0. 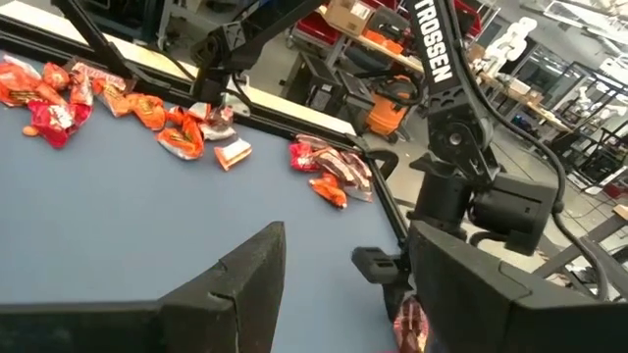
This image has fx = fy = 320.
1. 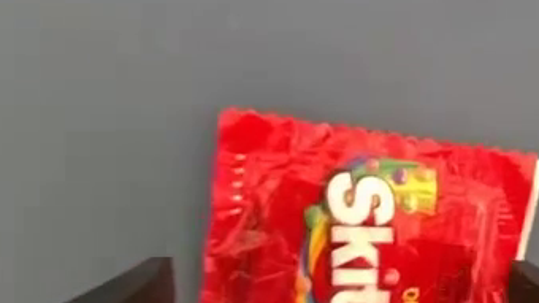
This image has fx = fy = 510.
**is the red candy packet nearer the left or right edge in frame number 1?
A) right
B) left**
A

